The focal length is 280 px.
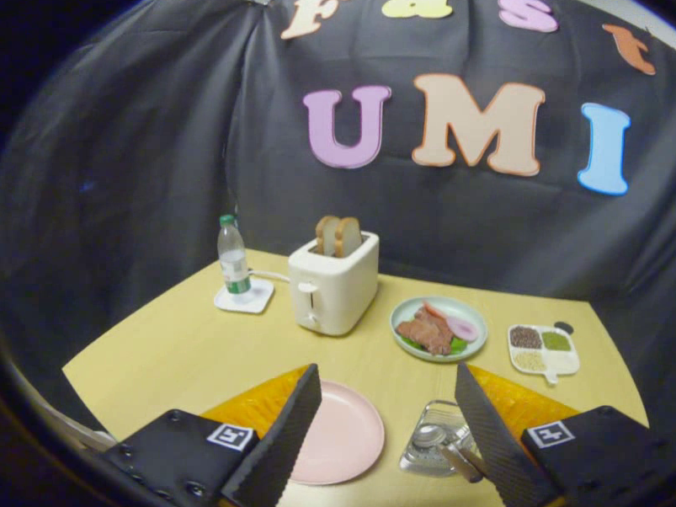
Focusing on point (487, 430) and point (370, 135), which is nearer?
point (487, 430)

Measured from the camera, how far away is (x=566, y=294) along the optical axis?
0.592 metres

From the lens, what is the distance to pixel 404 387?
39.8 cm

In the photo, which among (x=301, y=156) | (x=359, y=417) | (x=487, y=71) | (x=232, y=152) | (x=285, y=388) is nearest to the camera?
(x=285, y=388)

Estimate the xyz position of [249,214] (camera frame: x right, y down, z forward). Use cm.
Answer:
(-35.0, -17.3, 103.5)

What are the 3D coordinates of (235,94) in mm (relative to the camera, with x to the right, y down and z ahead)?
(-443, -699, 854)

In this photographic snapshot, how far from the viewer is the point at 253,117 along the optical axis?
2.828 ft

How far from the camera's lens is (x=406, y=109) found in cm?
64.3

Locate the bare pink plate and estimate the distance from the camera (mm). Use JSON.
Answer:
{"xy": [339, 439], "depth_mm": 302}

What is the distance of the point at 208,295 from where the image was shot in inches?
26.69

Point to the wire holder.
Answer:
(436,445)

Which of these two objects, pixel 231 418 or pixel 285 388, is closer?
pixel 231 418

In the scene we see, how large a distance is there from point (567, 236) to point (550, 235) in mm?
55

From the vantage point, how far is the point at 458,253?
73.1cm

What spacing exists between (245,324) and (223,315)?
0.243ft

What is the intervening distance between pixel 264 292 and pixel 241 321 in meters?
0.125

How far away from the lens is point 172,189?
34.34 inches

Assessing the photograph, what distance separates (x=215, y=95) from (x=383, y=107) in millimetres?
667

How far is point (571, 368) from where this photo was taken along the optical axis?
1.101 feet
